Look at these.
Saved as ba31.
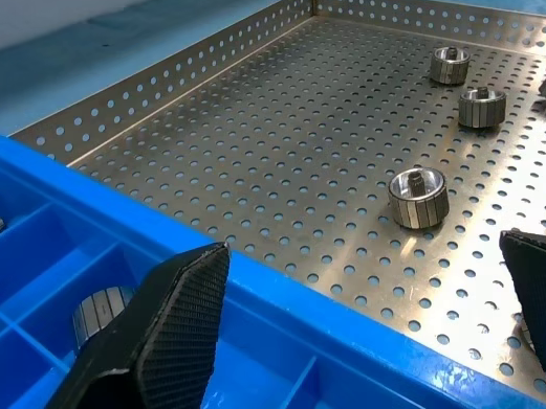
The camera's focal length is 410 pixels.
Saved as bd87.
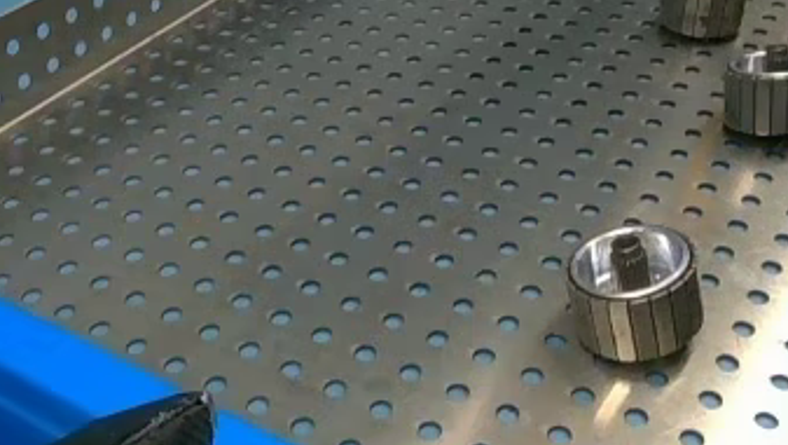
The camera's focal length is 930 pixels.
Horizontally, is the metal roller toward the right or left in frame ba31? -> right
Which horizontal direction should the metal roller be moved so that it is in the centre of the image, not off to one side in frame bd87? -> left
